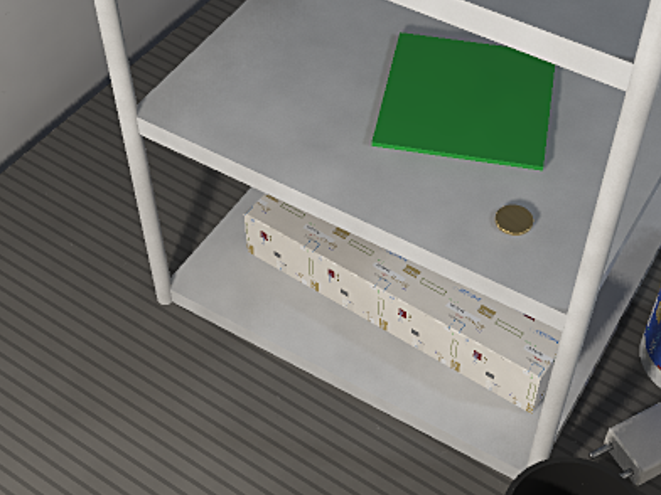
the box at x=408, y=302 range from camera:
663 mm
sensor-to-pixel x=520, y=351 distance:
641 mm
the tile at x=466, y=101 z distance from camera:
602 mm
